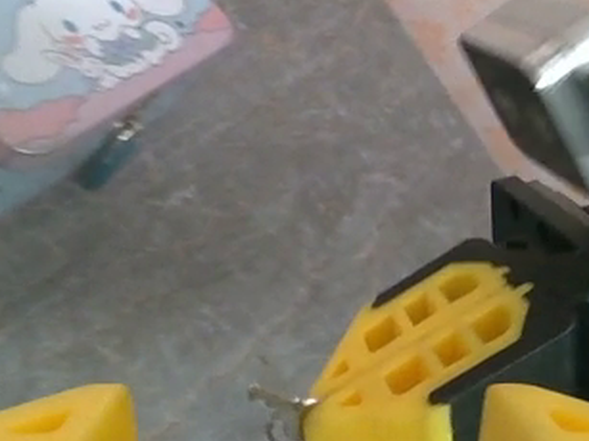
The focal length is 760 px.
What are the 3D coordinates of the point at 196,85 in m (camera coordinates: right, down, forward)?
(-0.065, -0.090, 0.496)

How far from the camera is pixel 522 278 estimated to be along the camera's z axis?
0.638 ft

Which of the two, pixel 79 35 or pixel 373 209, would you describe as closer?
pixel 79 35

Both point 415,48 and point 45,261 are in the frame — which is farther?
point 415,48

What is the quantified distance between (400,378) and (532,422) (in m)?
0.113

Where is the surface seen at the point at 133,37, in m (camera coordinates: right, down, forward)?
(-0.080, -0.091, 0.367)

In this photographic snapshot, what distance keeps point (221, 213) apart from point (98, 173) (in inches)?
3.29

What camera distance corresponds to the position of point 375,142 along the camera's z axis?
586mm

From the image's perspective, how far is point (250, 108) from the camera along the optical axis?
1.697 feet

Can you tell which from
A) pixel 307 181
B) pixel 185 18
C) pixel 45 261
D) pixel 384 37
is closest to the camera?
pixel 45 261

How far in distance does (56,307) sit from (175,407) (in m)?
0.073

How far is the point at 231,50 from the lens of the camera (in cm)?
53.6

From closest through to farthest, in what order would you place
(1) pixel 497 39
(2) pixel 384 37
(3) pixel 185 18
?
(1) pixel 497 39, (3) pixel 185 18, (2) pixel 384 37

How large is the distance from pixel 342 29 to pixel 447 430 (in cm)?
51.7

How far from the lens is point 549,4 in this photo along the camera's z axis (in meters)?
0.177

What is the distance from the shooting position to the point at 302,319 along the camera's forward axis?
0.448 m

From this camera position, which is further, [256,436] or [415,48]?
[415,48]

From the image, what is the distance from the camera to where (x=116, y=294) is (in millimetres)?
381

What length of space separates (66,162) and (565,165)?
0.254 m

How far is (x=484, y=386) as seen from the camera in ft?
0.575

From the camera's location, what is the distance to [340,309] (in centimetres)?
47.1

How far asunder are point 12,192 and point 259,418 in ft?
0.549

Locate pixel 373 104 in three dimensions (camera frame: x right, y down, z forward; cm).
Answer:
(6.5, -9.6, 61.3)
